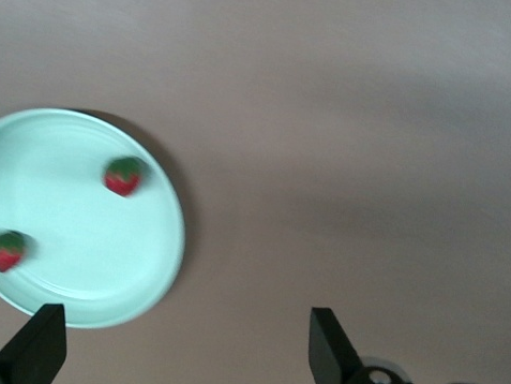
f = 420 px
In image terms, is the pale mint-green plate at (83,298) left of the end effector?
Yes
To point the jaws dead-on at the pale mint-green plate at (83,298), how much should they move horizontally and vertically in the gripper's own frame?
Aligning the claw with the pale mint-green plate at (83,298) in the tool frame takes 4.4 inches left and 2.9 inches down.
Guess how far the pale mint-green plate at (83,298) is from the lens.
The pale mint-green plate at (83,298) sits about 15.2 inches away.
